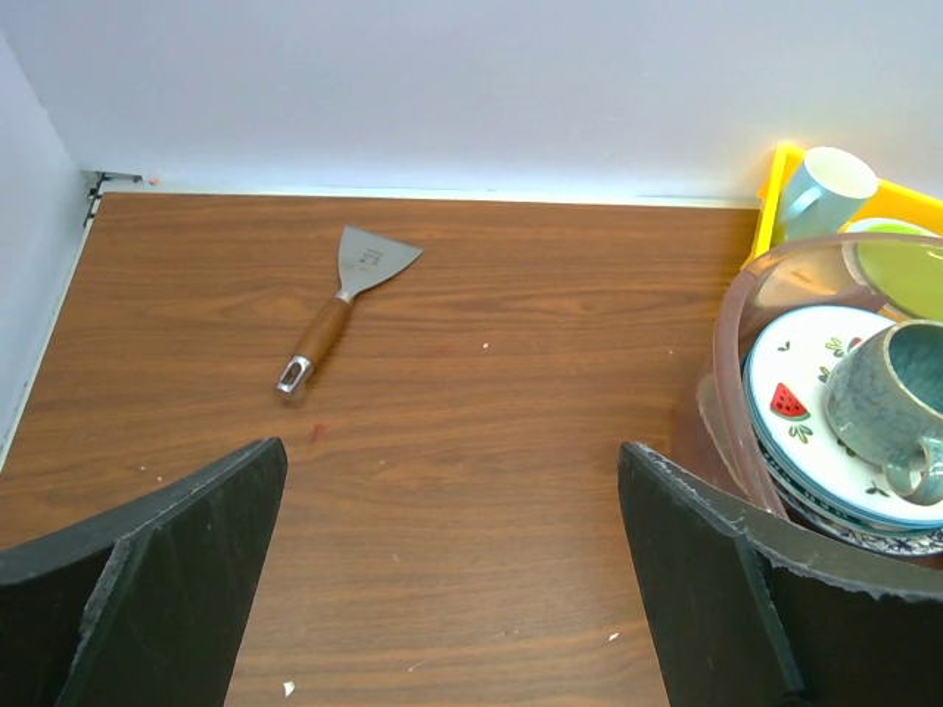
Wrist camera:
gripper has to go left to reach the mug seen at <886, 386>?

no

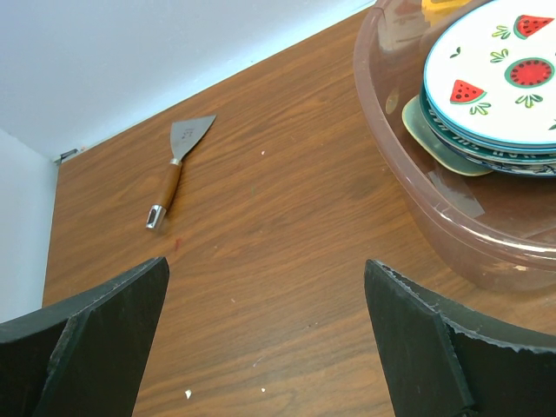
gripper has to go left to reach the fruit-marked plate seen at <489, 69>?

no

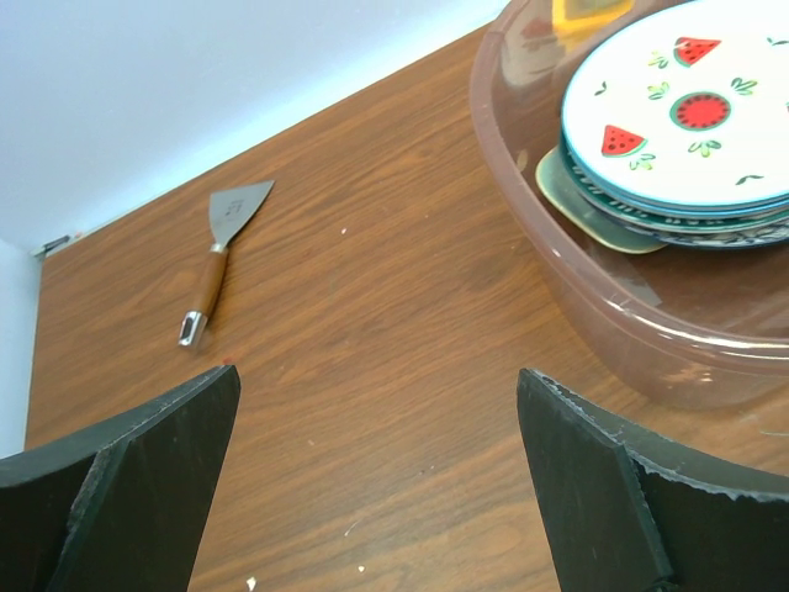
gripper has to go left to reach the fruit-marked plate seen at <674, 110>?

no

